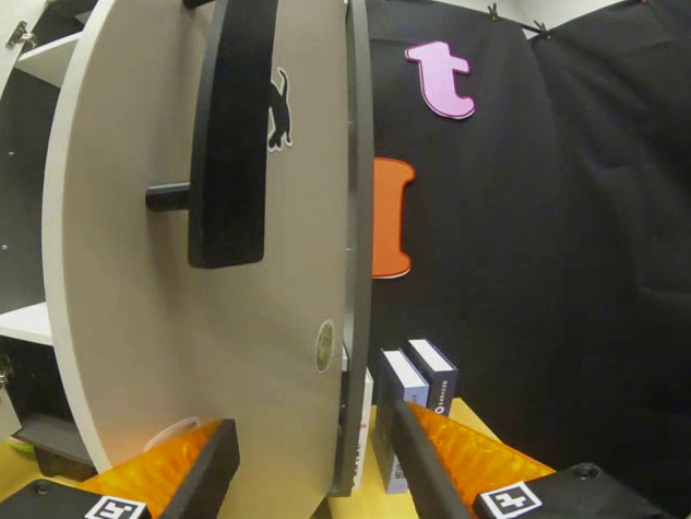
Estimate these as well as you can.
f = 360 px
(1) Tell me which of pixel column 377, row 434 and pixel column 404, row 326 is more distant from the lens.
(A) pixel column 404, row 326
(B) pixel column 377, row 434
Solution: A
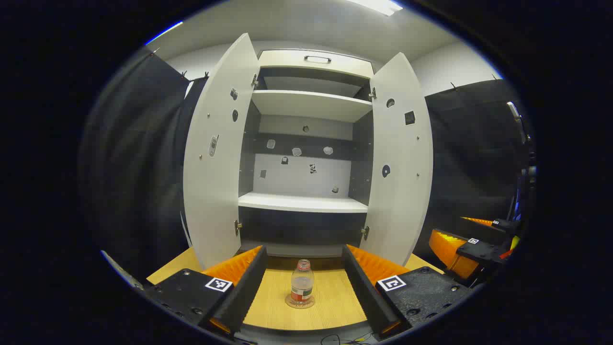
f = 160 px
(2) Tell me which of the cabinet @ column 306, row 143 and pixel column 230, row 254 is more distant from the lens.
(A) pixel column 230, row 254
(B) the cabinet @ column 306, row 143
Solution: B
